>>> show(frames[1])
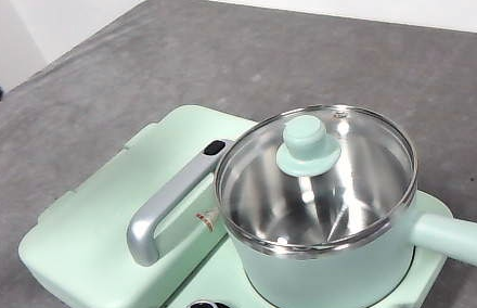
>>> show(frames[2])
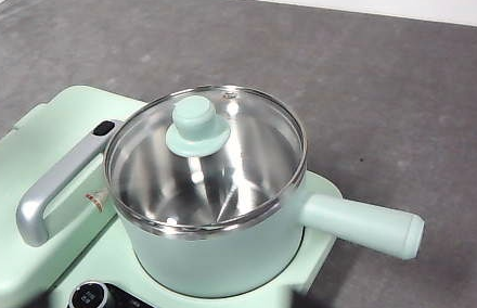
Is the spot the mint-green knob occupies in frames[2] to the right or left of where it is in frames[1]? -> Left
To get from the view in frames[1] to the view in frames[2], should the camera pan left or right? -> Right
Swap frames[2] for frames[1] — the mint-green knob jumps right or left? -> Right
